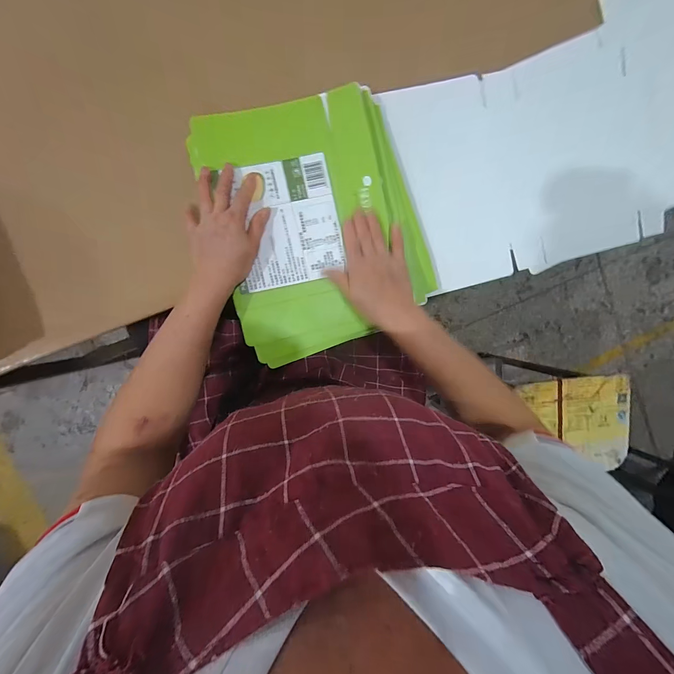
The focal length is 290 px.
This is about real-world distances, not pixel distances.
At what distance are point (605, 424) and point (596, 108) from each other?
64.1 centimetres

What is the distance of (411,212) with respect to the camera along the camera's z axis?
1.336ft

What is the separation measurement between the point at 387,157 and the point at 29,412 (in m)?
1.272

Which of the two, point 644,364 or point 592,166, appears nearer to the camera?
point 592,166

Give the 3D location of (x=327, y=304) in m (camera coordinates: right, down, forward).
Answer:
(-0.013, -0.044, 0.398)

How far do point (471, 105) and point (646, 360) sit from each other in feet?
4.871

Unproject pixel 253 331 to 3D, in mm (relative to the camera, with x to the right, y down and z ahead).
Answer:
(-109, -7, 384)

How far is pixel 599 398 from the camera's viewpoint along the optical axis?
67.8 centimetres

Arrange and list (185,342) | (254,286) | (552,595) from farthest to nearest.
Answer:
(254,286) → (185,342) → (552,595)

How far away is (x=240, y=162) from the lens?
38.9cm

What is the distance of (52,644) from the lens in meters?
0.129

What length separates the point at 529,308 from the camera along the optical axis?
1214 mm

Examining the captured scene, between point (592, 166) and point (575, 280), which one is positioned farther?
point (575, 280)

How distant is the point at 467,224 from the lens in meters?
0.477

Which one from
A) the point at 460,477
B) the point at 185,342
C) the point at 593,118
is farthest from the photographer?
the point at 593,118

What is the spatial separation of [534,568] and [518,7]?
707 mm

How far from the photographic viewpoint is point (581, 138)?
1.433 ft

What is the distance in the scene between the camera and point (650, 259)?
120.2 centimetres

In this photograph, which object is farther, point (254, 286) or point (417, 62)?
point (417, 62)

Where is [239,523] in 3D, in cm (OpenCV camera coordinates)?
(-5.2, 10.0, 15.8)

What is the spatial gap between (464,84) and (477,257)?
0.795 ft

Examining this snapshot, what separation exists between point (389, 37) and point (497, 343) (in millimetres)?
1054

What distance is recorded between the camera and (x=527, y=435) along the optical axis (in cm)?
28.0
